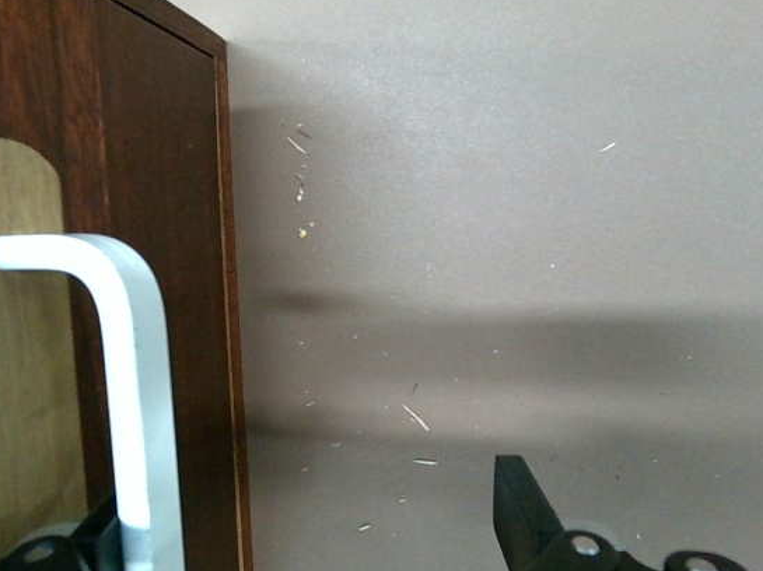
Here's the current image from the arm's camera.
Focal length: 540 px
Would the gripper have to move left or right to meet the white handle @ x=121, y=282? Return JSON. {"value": "left"}
